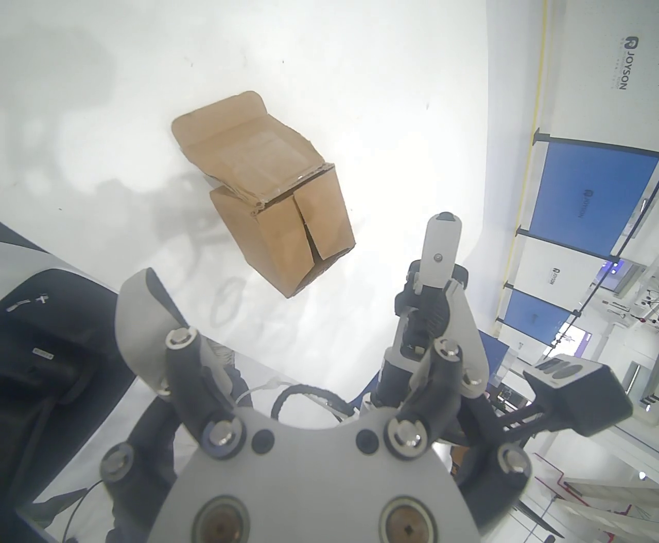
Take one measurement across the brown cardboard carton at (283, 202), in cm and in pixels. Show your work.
Physical size ≈ 15.7 cm
Endpoints: (223, 99), (323, 270)
Size in pixels = √((323 − 223)² + (270 − 99)²) = 198 px
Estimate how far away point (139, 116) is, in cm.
16.0
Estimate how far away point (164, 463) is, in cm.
7.2
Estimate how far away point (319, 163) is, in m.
0.179
